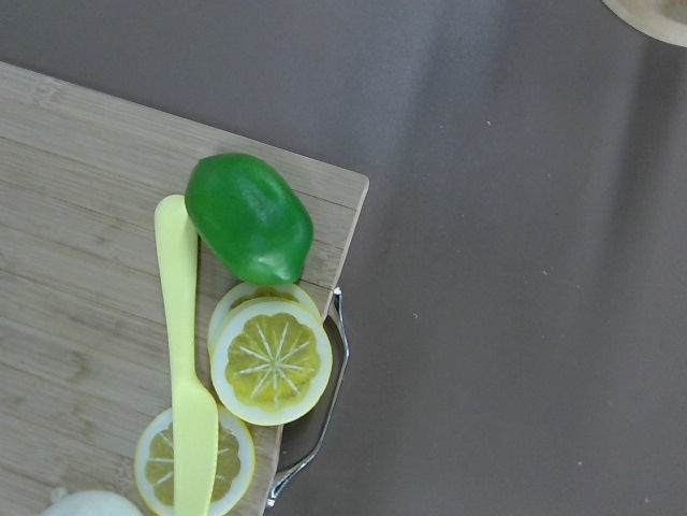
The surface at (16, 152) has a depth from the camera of 27.4 cm.
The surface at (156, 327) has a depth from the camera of 25.9 cm.
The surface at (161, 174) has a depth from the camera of 27.2 cm.
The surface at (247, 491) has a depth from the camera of 24.6 cm.
